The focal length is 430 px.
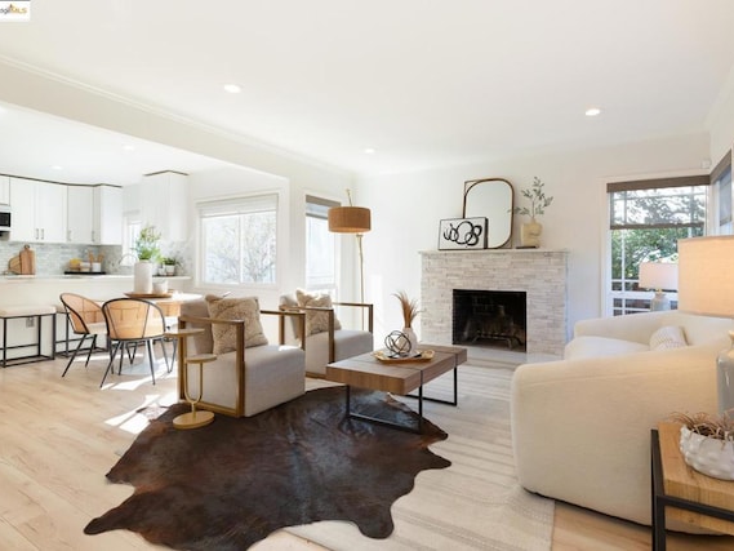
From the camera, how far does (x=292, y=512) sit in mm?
2015

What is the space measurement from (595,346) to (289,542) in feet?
8.24

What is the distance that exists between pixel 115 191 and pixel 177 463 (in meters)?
6.52

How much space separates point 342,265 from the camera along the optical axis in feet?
21.7

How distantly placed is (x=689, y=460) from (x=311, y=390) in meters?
3.05

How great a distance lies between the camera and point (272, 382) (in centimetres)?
346

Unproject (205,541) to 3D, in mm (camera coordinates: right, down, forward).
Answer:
(-673, 1111, 1816)

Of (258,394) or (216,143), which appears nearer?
(258,394)

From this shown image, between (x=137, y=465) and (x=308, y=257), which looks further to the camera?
(x=308, y=257)

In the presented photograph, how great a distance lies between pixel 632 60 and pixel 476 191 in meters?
2.82

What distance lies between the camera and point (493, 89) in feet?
11.4

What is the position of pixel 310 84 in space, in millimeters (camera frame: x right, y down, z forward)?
(-451, -1526, 3448)

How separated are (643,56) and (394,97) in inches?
72.6

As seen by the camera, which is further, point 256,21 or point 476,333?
point 476,333

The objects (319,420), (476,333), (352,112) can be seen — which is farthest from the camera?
(476,333)

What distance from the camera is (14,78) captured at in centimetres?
313

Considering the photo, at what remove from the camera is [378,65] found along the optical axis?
3.10 m

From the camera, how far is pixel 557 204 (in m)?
5.24

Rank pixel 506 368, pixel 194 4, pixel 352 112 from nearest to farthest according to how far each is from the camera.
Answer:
pixel 194 4, pixel 352 112, pixel 506 368

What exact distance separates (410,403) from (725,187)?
363 centimetres

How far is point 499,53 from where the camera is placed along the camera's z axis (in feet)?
9.52

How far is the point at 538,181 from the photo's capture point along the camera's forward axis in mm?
5365

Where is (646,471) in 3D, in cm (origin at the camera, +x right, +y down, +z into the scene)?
(120, 84, 180)
